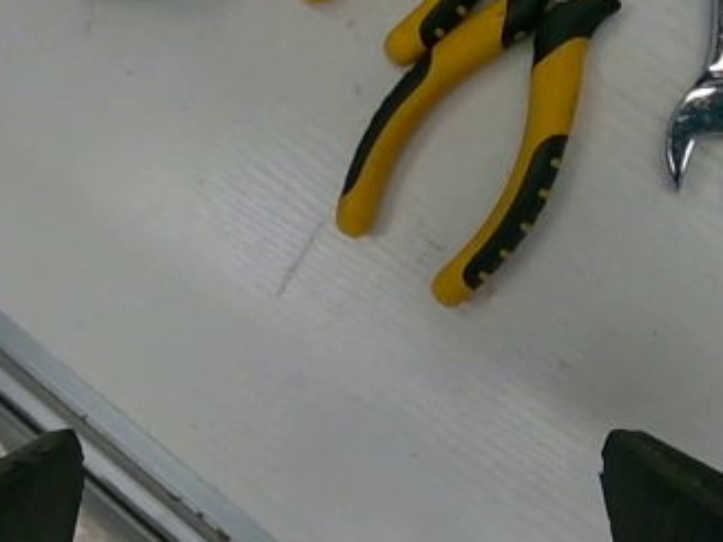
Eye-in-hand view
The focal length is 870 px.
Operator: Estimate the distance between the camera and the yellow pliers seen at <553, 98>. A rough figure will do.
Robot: 24 cm
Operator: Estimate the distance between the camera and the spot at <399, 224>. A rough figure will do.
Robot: 27 cm
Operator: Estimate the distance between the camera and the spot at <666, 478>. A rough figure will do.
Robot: 12 cm
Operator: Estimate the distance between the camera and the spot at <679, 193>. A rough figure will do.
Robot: 25 cm
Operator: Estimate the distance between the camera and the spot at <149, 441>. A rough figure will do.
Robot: 31 cm
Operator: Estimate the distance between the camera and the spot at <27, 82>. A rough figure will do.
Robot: 32 cm
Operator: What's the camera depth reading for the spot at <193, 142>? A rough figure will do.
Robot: 29 cm
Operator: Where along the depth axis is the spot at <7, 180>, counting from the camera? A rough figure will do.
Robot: 32 cm
